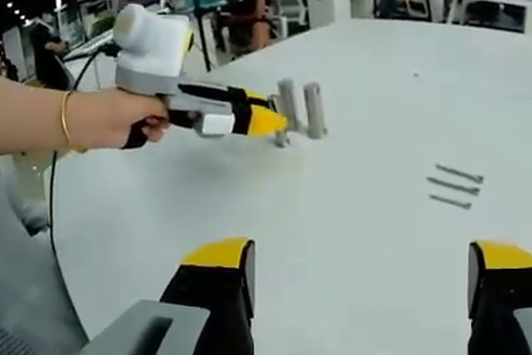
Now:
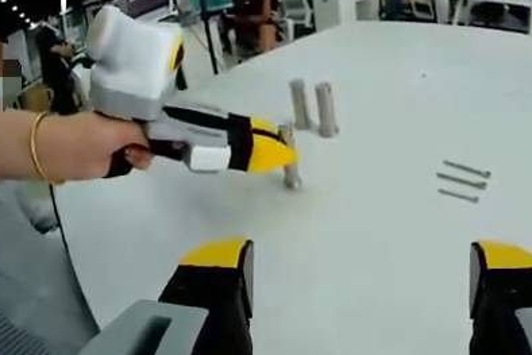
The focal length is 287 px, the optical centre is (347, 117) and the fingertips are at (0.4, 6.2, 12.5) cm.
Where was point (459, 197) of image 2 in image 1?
[451, 203]
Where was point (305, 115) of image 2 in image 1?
[294, 116]
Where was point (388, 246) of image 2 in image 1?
[377, 253]
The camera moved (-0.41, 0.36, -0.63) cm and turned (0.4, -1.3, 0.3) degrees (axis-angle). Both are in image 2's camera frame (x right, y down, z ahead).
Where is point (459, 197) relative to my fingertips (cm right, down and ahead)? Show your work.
In image 1: (451, 203)
Lens distortion: too large to triangulate
Depth ≈ 24.0 cm
Right of the camera ≈ 10.2 cm
Down from the camera ≈ 7.3 cm
Offset = (right, down, depth) - fingertips = (10.2, 7.3, 24.0) - (0.4, 6.2, 12.5) = (9.8, 1.1, 11.5) cm
Would closing now pinch that exact spot? no
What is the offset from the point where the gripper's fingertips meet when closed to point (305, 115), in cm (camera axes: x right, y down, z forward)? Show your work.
In image 1: (294, 116)
Lens distortion: small
Without the rotation = (294, 116) rotated by (-0.4, 1.3, -0.3) degrees = (301, 118)
Shift in x = 301 - 305 = -4 px, too small to triangulate
Depth ≈ 37.3 cm
Right of the camera = (x - centre x) · depth / focal length = (305 - 347) · 37.3 / 287 = -5.5 cm
Down from the camera = (y - centre y) · depth / focal length = (115 - 117) · 37.3 / 287 = -0.3 cm
Offset = (right, down, depth) - fingertips = (-5.5, -0.3, 37.3) - (0.4, 6.2, 12.5) = (-5.9, -6.5, 24.8) cm
Would closing now pinch that exact spot? no
